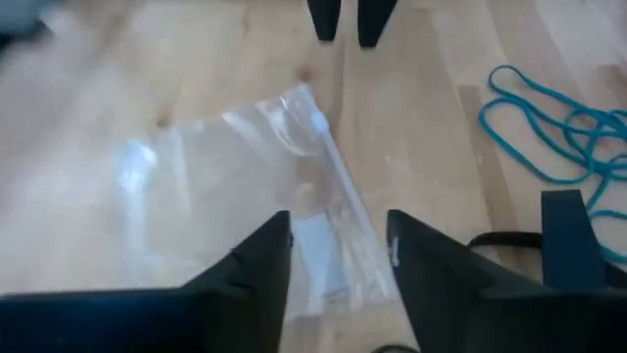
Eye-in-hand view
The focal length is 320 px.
the point at <108, 236> vs the point at <389, 135> nearer camera: The point at <108, 236>
the point at <315, 18> to the point at <339, 137> dist: 8.3 cm
d(the point at <99, 75>, the point at <108, 236>): 16.2 cm
the point at <375, 140> / the point at <389, 135> distance: 1.1 cm
